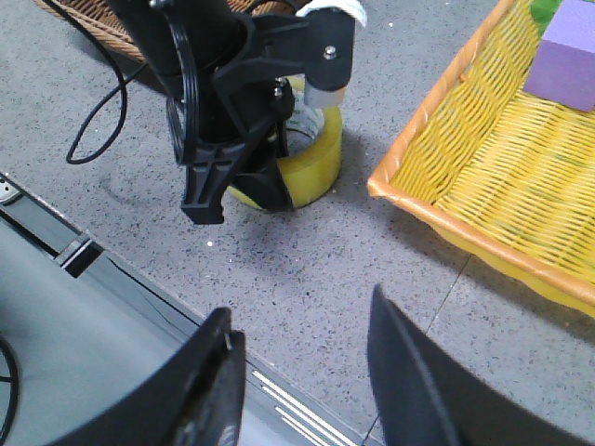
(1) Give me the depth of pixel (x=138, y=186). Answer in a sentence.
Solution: I'd say 0.413 metres.
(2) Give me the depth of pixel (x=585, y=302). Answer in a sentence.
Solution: I'd say 0.256 metres.
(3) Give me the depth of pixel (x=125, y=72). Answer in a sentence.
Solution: I'd say 0.497 metres.
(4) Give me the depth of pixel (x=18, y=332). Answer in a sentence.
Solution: I'd say 1.268 metres.
